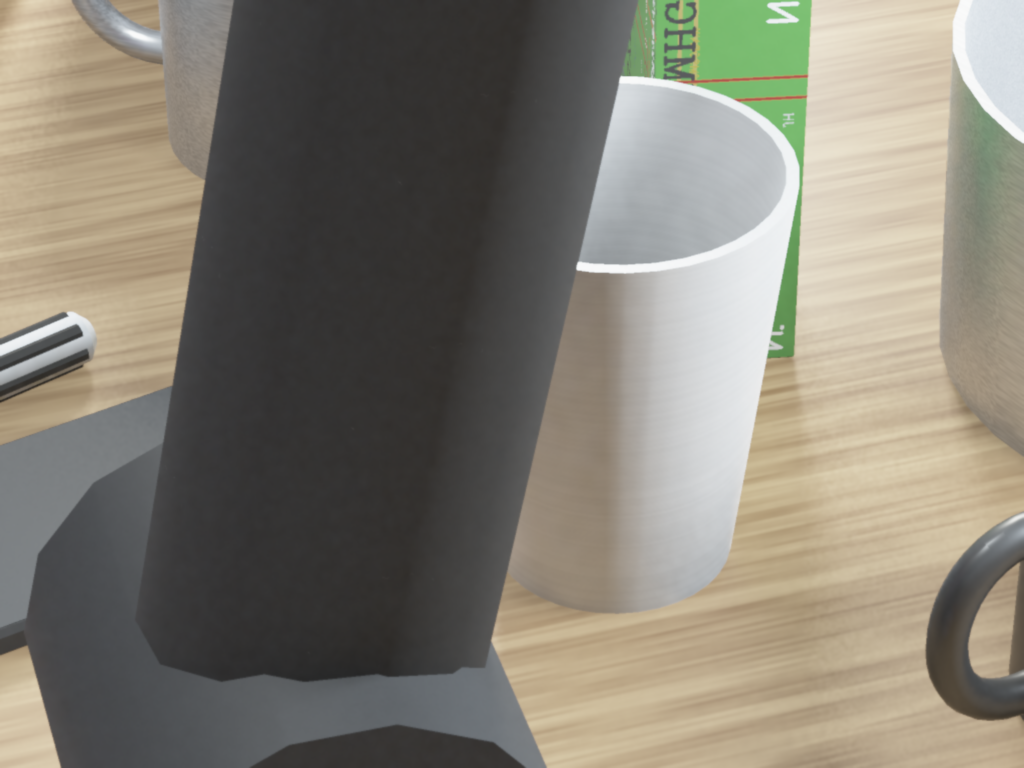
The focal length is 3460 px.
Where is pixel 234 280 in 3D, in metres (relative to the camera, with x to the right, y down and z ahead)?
(-0.049, -0.018, 0.613)

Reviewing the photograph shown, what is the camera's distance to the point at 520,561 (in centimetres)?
87.3

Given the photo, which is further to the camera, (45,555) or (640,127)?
(640,127)

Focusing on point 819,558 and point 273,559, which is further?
point 819,558

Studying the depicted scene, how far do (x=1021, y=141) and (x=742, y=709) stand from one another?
160mm

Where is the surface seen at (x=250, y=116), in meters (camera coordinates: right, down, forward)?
(-0.045, -0.046, 0.597)

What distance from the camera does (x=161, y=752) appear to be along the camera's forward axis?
0.647 meters

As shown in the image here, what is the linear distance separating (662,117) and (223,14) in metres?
0.181

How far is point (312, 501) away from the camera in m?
0.624

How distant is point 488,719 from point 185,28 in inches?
15.82

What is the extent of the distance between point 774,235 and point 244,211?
233 millimetres

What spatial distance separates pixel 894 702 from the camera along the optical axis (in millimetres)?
842

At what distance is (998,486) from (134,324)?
0.808 ft

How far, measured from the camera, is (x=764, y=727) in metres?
0.835

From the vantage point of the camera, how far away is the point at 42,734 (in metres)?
0.835

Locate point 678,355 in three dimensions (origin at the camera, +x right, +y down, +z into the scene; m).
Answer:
(0.039, -0.007, 0.814)

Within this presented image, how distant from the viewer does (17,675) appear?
2.797ft

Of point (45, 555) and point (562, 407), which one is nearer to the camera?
point (45, 555)

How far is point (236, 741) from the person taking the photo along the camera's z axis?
0.637 m

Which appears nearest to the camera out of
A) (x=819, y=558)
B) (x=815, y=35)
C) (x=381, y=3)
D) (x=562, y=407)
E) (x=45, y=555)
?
(x=381, y=3)

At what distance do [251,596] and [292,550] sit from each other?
14mm

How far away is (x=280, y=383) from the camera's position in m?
0.614

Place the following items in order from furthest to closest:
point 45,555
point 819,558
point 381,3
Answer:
point 819,558, point 45,555, point 381,3
